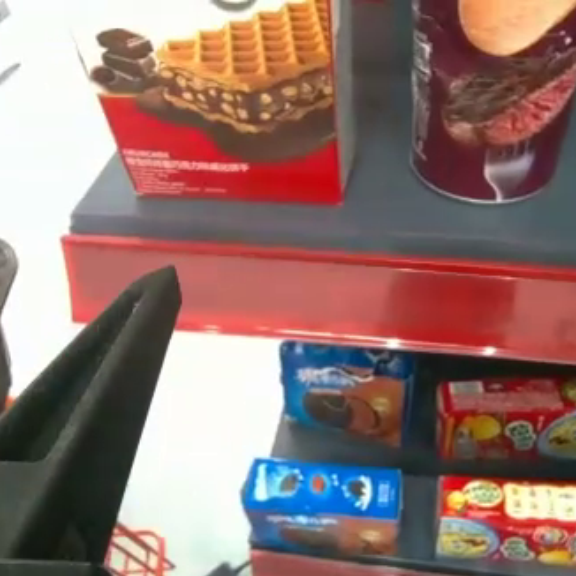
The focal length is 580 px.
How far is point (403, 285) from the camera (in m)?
0.233
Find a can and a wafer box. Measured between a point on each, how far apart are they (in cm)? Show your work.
Can: at (502, 50), depth: about 19.5 cm
Wafer box: at (219, 73), depth: about 20.9 cm
Difference across the image: about 9.9 cm
Depth difference = 20.9 - 19.5 = 1.4 cm
Straight-line distance = sqrt(difference across the image^2 + depth difference^2) = sqrt(9.9^2 + 1.4^2) = 10.0 cm
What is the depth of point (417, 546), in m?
0.518
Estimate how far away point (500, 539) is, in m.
0.486
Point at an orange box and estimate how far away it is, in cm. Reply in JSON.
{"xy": [541, 522], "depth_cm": 46.4}
